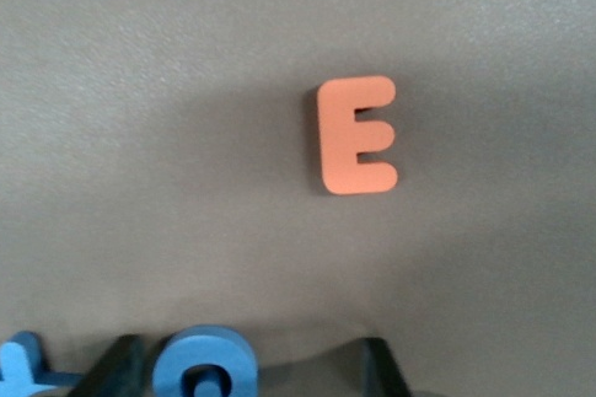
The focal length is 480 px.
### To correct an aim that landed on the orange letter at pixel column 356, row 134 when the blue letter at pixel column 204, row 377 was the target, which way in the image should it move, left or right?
left

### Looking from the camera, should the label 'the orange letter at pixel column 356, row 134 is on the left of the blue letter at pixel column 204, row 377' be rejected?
yes

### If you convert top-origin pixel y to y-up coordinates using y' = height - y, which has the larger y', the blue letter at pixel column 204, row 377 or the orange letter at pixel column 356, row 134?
the orange letter

